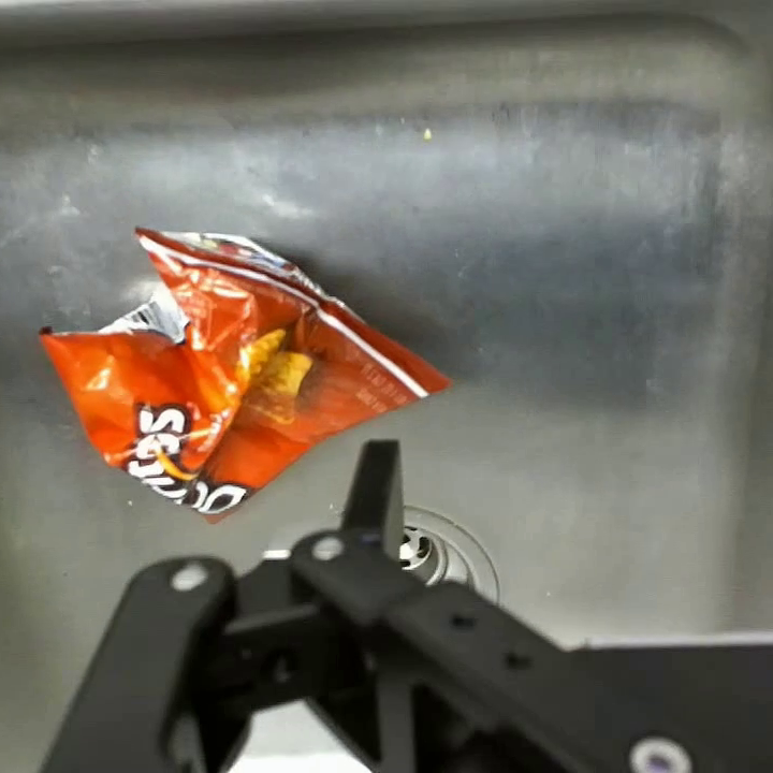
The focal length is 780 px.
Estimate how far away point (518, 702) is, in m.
0.077
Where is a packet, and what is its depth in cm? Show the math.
Pixel: (239, 368)
Edges: (149, 486), (305, 276)
Span in pixels = √((305 − 149)² + (486 − 276)²) = 262 px
True span ≈ 10.4 cm
Depth = focal length × true span / span in pixels = 780 × 10.4 / 262 = 31.0 cm
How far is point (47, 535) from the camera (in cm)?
39.0
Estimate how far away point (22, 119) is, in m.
0.313
